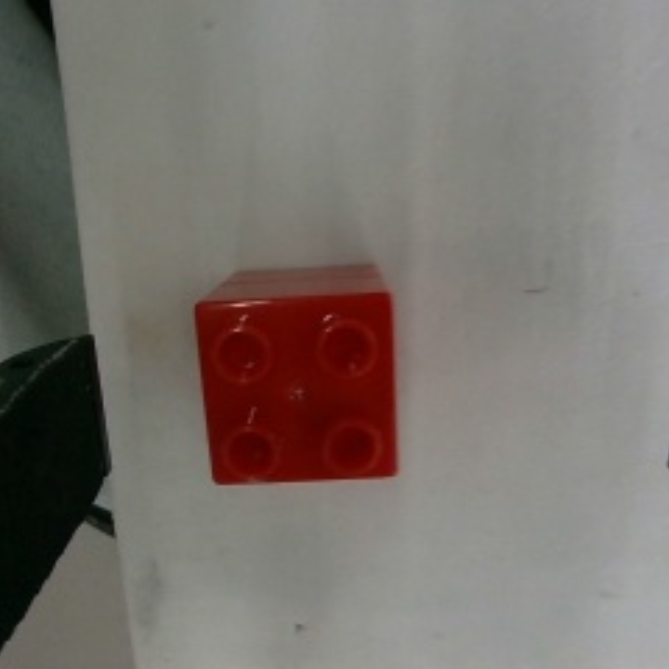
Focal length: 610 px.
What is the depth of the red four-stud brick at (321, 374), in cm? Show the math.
Actual span ≈ 3.1 cm
Edges: (201, 381), (394, 370)
Span in pixels = sqrt((394 - 201)^2 + (381 - 370)^2) = 193 px
Depth = focal length * actual span / span in pixels = 610 * 3.1 / 193 = 9.8 cm
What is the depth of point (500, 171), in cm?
12.9
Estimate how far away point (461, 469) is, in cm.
14.4
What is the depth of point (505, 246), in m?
0.132
